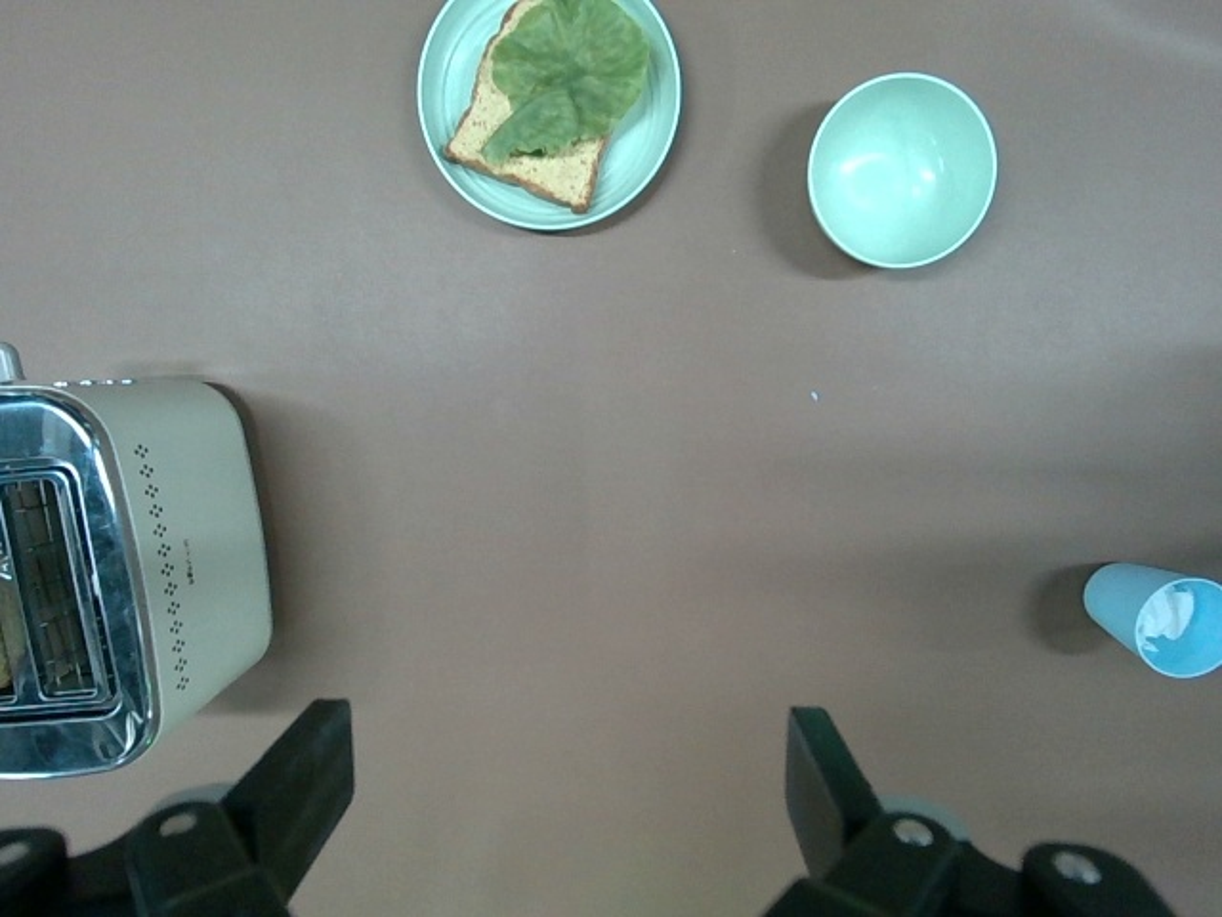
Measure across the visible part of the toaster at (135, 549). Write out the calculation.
True size: about 26.0 cm
Edge pixels: (135, 379), (135, 759)
Size in the image = 759 - 379 = 380 px
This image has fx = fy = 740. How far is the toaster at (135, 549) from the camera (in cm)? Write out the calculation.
Distance from the camera = focal length * true size / size in the image = 740 * 26.0 / 380 = 50.6 cm
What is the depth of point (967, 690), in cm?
63.7
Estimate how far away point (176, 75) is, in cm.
57.8
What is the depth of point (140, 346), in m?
0.608
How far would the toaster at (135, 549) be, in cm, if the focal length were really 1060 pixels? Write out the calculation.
Distance from the camera = focal length * true size / size in the image = 1060 * 26.0 / 380 = 72.5 cm
